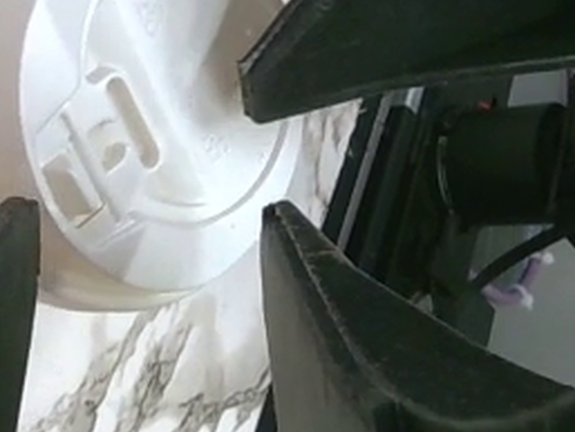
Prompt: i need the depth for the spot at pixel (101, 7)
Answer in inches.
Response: 6.4

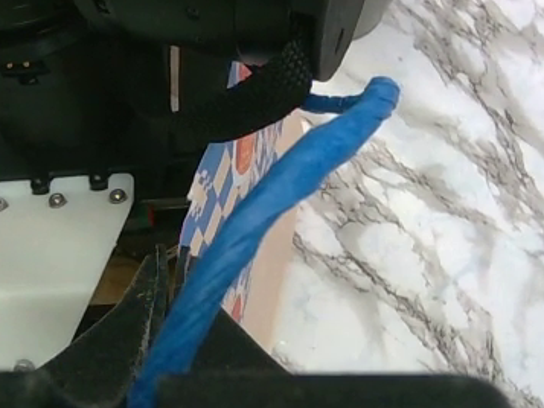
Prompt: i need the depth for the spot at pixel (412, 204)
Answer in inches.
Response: 20.1

